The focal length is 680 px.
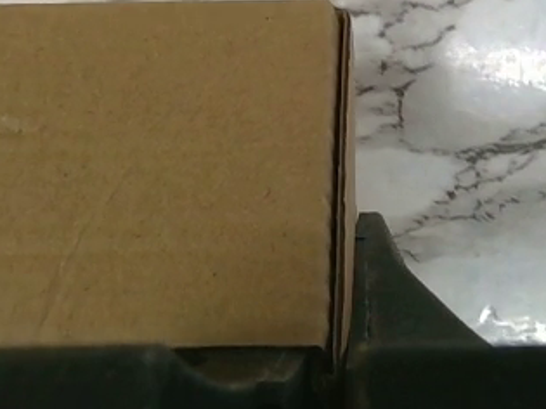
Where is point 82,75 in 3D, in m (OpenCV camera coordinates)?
(-0.027, -0.019, 0.102)

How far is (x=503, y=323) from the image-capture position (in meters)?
0.21

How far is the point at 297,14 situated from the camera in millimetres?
105

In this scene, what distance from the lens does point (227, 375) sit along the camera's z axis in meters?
0.07

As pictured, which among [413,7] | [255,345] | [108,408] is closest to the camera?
[108,408]

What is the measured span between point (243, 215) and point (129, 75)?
0.096 ft

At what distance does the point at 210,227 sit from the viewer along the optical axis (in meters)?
0.09

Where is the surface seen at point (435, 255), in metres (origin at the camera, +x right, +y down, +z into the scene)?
(0.050, 0.016, 0.206)

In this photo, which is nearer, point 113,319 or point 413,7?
point 113,319

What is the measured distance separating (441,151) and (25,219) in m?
0.14

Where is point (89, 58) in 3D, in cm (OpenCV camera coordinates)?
(-2.7, -2.2, 10.4)

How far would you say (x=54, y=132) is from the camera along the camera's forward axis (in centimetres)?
9.7

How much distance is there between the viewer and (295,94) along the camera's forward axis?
9.7cm

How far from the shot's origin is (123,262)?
0.09 m

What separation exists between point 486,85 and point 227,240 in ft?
0.44

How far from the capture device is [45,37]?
106 millimetres

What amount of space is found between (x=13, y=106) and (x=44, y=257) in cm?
2.5

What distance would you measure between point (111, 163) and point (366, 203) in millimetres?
124

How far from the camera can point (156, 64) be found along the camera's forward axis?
10.2cm

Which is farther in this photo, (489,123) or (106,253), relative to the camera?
(489,123)

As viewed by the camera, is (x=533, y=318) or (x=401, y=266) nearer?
(x=401, y=266)

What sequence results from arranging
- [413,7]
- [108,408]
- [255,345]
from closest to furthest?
[108,408] → [255,345] → [413,7]
